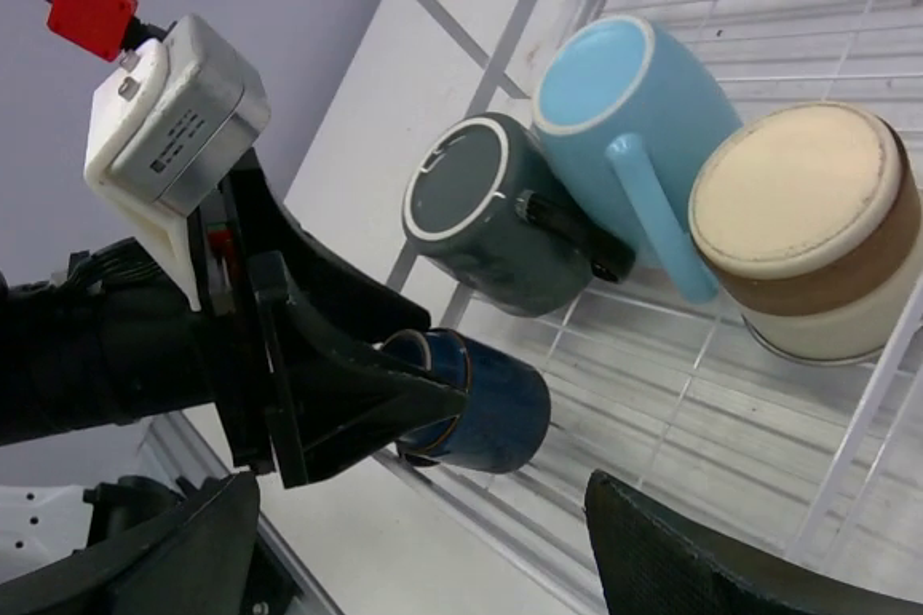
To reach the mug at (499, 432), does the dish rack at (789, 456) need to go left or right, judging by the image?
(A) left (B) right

A

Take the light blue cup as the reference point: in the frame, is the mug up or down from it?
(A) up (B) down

B

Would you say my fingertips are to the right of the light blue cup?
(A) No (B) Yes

A

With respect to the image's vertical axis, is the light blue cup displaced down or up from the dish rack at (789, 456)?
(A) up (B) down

A

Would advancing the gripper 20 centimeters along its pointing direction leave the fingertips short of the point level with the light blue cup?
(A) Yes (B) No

B

